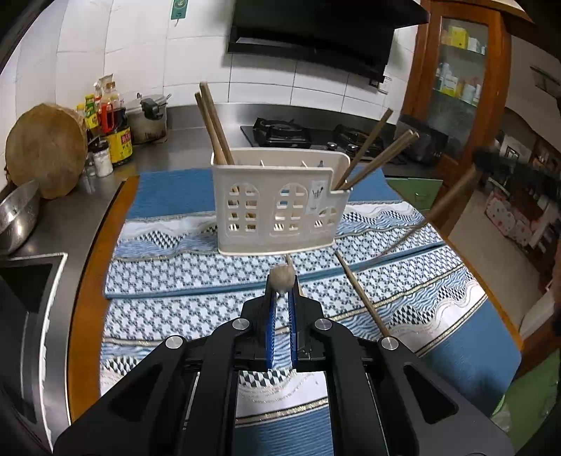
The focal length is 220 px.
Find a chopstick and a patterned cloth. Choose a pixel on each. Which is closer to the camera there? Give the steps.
Chopstick: at (281, 277), depth ~ 10.8 cm
Patterned cloth: at (196, 270), depth ~ 28.0 cm
Depths: 10.8 < 28.0
Closer to the camera: chopstick
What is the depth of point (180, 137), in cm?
78.9
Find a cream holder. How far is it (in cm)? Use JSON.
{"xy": [277, 206], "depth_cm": 27.6}
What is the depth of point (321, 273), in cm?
31.4
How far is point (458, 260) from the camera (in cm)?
37.3
